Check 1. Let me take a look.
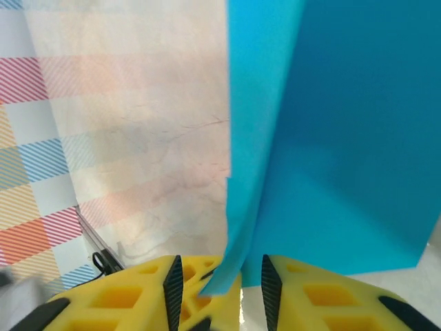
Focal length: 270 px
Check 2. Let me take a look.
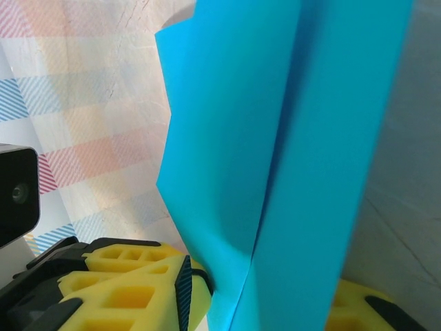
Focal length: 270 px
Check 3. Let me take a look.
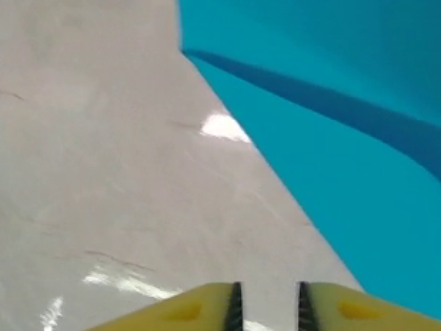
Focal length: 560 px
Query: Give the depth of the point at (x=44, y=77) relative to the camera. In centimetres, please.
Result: Approximately 20.6 cm.
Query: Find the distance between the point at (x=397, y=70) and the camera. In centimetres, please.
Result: Approximately 14.1 cm.
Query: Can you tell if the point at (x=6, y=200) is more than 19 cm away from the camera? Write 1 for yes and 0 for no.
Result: 1
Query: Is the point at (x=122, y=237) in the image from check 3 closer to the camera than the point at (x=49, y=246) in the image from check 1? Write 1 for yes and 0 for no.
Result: 1
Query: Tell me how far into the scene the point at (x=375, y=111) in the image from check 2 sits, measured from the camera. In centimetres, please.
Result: Approximately 4.8 cm.
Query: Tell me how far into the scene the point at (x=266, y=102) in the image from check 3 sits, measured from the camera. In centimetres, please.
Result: Approximately 16.5 cm.
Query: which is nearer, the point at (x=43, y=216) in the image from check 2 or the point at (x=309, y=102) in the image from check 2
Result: The point at (x=309, y=102) in the image from check 2.
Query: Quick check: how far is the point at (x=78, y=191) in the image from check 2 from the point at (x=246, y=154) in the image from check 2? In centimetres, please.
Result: Approximately 36.3 cm.
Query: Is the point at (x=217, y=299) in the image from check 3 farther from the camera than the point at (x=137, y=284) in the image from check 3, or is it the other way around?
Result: The point at (x=137, y=284) in the image from check 3.
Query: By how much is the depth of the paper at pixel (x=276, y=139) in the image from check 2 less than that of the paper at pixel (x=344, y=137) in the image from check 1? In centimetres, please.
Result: 3.5 cm.
